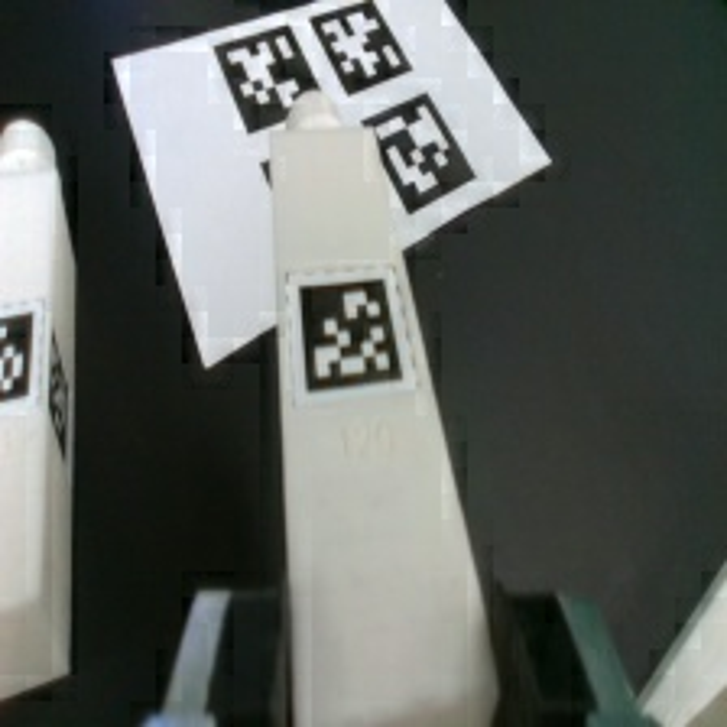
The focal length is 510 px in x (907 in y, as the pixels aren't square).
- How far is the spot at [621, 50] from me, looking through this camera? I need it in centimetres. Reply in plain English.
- The spot at [621, 50] appears at a camera distance of 37.0 cm.
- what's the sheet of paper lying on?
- it's lying on a dark, nearly black surface.
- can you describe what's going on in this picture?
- a long off-white tapered piece with a rounded tip and a black and white square marker stuck on it runs up the middle, partly covering a white sheet printed with similar markers. another similar piece is at the left edge, and part of something pale shows in the bottom right corner. it's all over a dark surface, with blurry gripper-like parts at the bottom.
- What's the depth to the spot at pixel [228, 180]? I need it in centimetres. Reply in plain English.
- In camera coordinates, the spot at pixel [228, 180] has a depth of 25.3 cm.
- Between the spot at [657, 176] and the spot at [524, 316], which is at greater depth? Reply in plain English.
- In this photo, of the spot at [657, 176] and the spot at [524, 316], the more distant one is the spot at [657, 176].
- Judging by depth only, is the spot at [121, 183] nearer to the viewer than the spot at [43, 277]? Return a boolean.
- false
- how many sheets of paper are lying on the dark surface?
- just one
